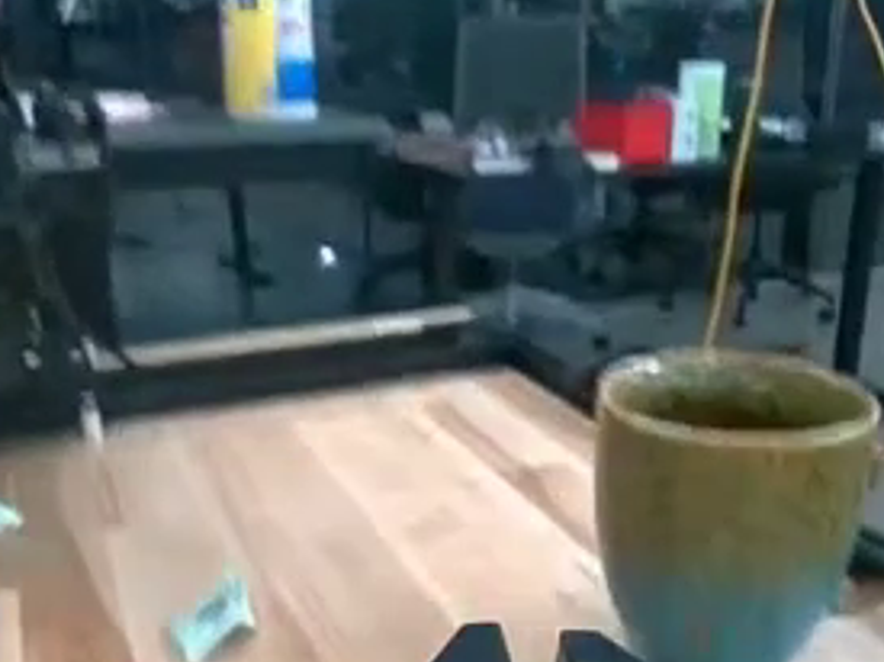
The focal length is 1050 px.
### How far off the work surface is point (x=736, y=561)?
2.6 inches

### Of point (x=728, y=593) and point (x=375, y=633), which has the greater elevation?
Point (x=728, y=593)

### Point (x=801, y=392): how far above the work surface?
4.2 inches

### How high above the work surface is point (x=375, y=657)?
0.0 inches

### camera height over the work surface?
9.5 inches

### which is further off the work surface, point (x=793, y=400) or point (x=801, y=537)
Point (x=793, y=400)

